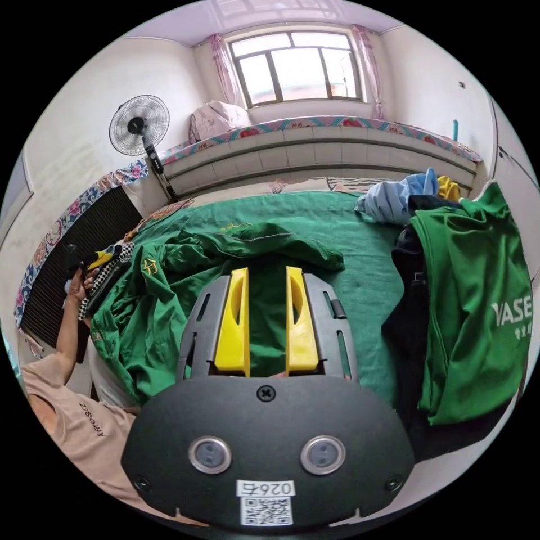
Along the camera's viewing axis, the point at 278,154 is 1183 mm out.
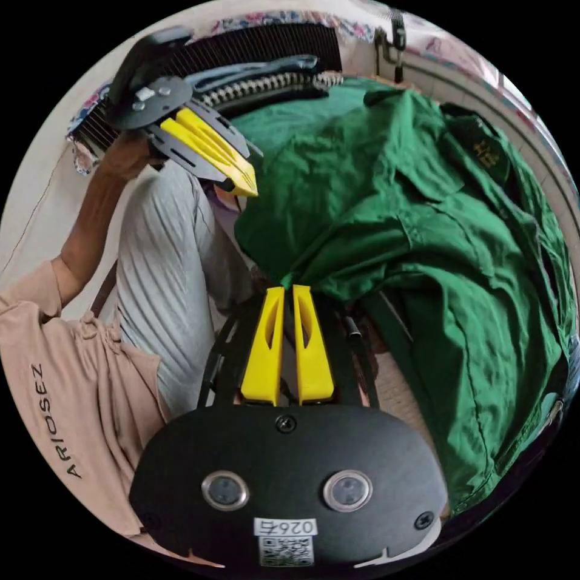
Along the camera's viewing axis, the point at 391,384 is 187 mm out.
